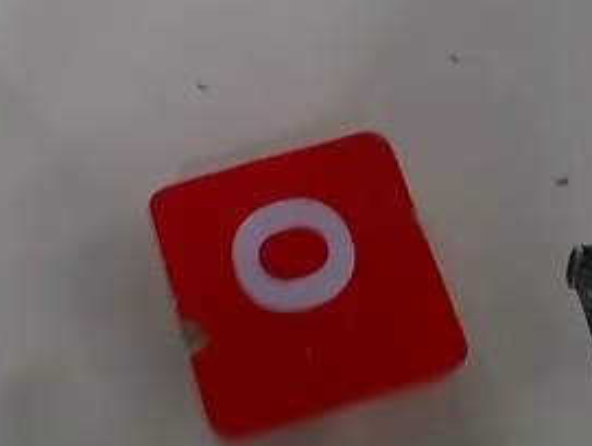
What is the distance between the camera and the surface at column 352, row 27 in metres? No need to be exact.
around 0.14 meters
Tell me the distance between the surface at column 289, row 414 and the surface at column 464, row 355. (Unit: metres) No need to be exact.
around 0.02 meters
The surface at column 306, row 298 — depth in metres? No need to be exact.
around 0.10 meters
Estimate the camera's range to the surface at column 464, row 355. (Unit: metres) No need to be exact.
around 0.11 meters
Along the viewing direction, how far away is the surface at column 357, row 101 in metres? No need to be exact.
around 0.13 meters
